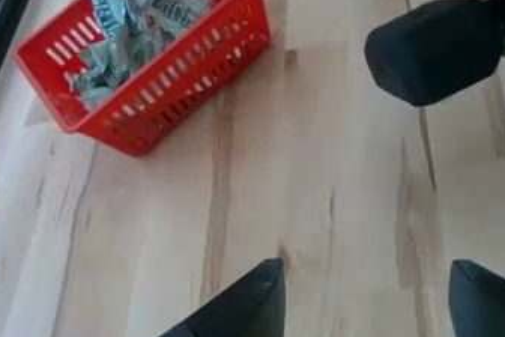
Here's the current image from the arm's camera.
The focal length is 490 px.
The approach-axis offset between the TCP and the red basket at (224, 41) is 9 inches.
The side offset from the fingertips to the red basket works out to 3 inches left.
